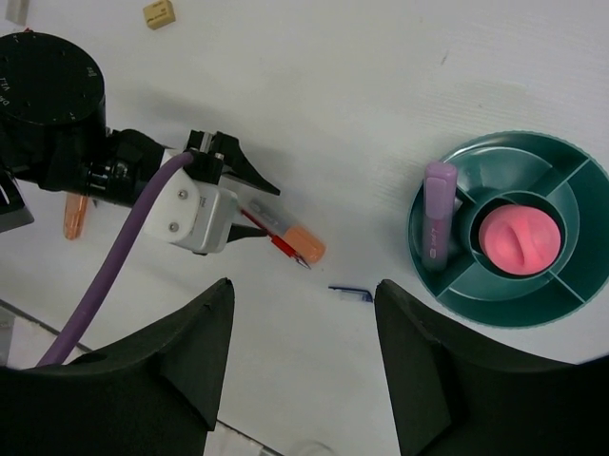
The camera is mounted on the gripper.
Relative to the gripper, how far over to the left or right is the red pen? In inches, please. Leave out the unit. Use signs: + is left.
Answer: 1.4
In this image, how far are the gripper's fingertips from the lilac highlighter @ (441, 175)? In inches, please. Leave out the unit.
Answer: 6.5
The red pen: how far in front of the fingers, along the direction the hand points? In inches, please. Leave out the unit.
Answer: 7.5
